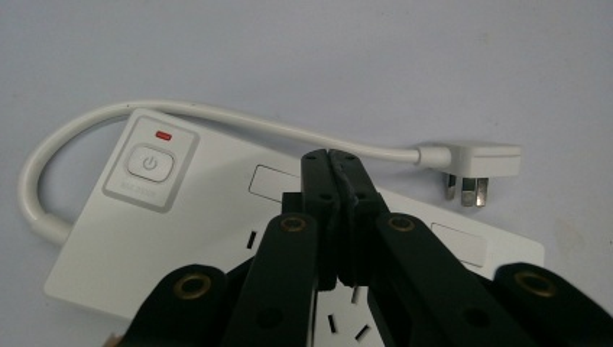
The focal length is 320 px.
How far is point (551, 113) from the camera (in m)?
0.213
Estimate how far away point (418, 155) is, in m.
0.166
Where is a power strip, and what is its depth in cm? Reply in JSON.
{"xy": [184, 204], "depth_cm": 13.6}
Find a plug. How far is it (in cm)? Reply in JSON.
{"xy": [482, 161], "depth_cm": 15.7}
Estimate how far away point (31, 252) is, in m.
0.142
